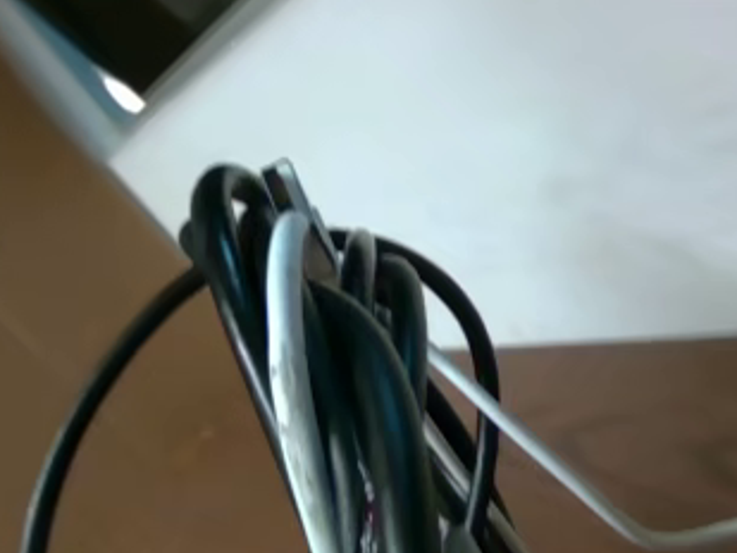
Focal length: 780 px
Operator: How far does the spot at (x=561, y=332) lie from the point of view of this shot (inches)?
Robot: 25.5 inches
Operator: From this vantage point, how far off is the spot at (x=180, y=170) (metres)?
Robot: 0.917 metres
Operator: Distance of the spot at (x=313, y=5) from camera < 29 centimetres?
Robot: no
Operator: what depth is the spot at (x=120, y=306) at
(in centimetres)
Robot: 100.6 centimetres
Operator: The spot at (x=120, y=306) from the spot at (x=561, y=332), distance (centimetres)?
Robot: 60.2 centimetres
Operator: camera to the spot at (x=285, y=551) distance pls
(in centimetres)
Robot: 67.1 centimetres
